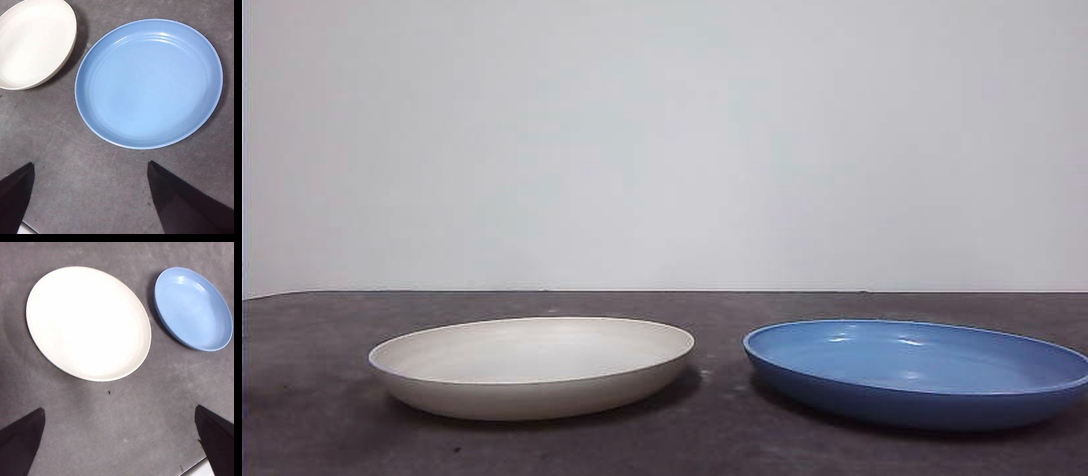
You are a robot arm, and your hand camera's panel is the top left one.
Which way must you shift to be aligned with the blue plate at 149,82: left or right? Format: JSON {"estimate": "right"}
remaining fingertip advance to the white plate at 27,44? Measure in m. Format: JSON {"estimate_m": 0.348}
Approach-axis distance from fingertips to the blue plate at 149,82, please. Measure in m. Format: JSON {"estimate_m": 0.217}
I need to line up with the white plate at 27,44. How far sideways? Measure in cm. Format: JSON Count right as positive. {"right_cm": -12.2}
